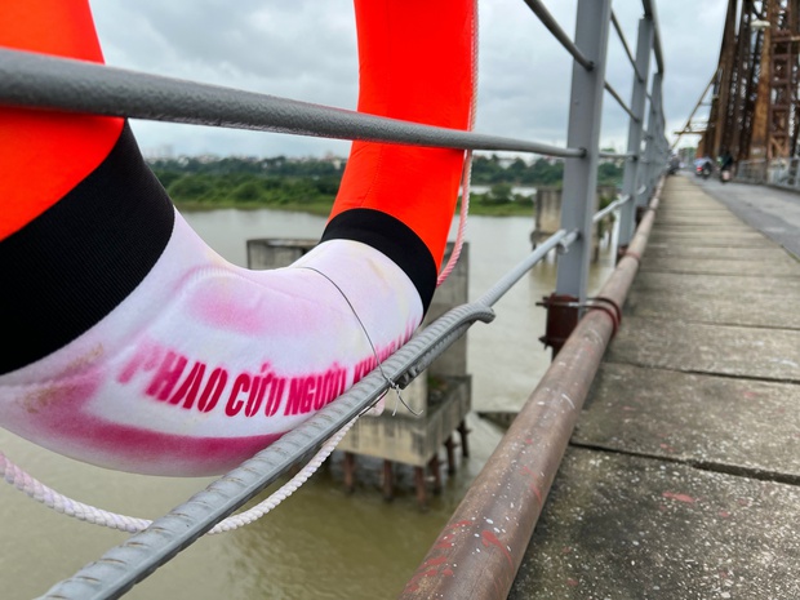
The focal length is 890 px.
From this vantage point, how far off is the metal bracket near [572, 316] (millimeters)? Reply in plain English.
Maybe 1654 millimeters.
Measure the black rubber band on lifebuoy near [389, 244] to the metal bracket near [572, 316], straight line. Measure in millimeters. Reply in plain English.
approx 865 millimeters
